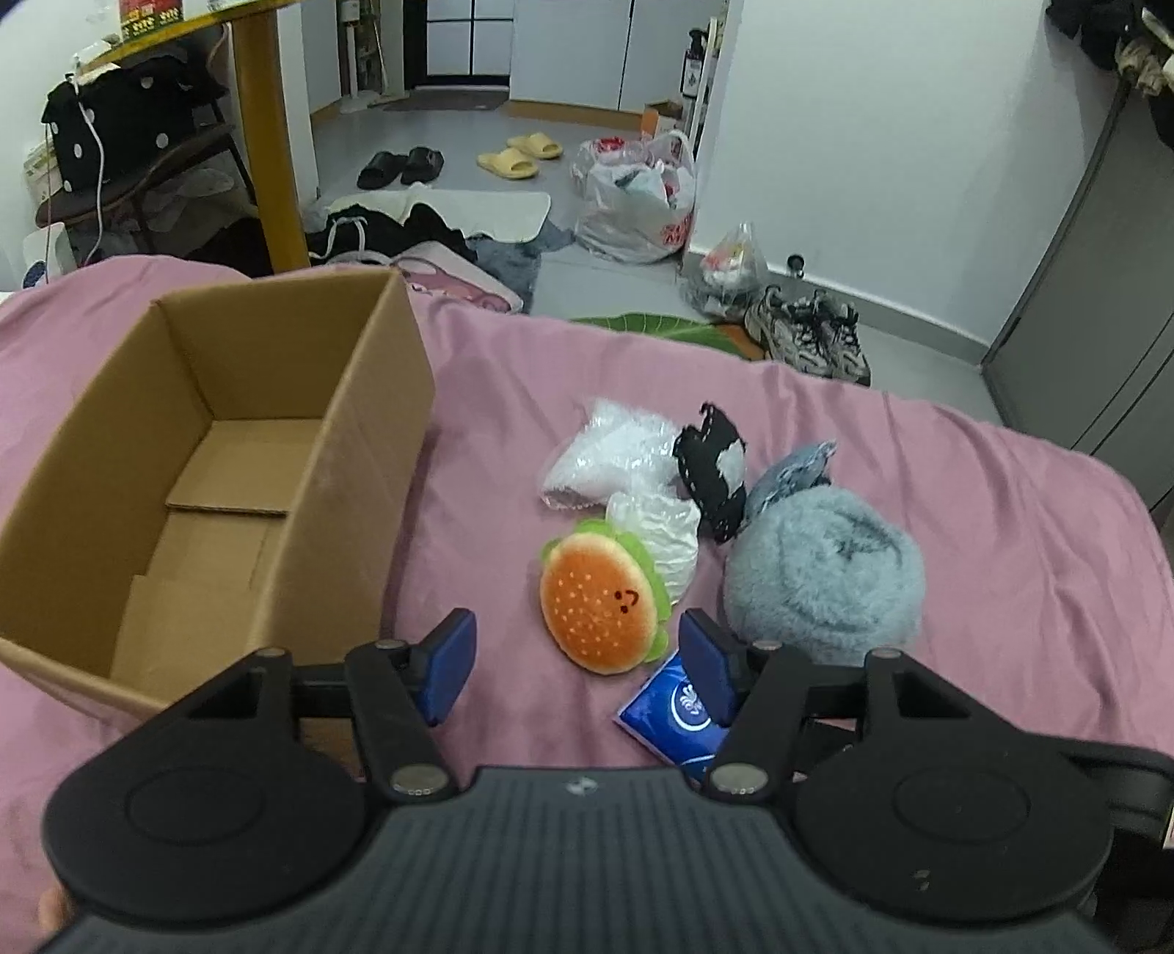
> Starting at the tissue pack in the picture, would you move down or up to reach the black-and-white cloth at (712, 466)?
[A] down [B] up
B
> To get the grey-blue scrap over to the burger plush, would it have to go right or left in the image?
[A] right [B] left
B
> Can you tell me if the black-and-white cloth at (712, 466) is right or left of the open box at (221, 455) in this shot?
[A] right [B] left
A
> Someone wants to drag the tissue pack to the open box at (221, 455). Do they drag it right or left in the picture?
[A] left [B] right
A
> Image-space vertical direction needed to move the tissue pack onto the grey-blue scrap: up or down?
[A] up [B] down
A
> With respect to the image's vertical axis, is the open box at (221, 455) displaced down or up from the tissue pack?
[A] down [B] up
B
